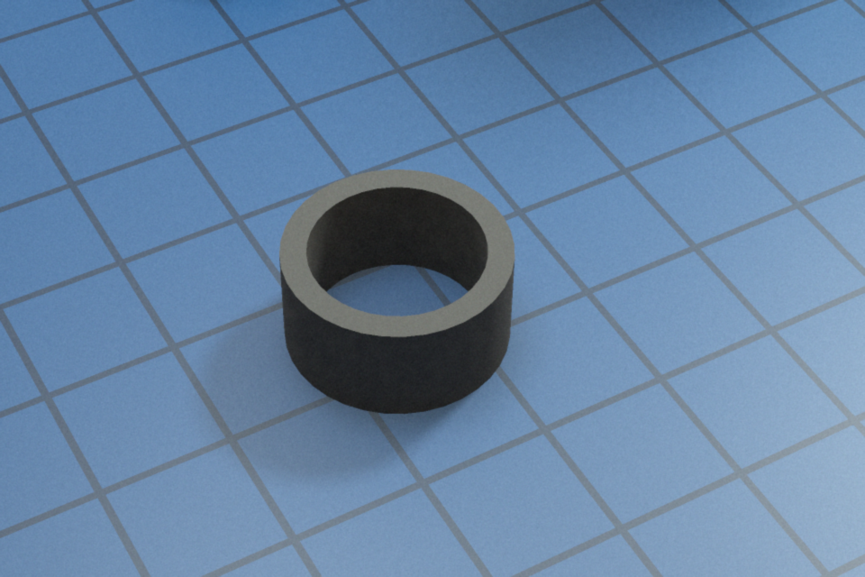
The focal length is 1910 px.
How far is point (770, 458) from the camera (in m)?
0.783
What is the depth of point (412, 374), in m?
0.780
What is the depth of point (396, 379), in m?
0.781
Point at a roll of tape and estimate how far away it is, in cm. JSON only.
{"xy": [396, 235], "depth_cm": 84.4}
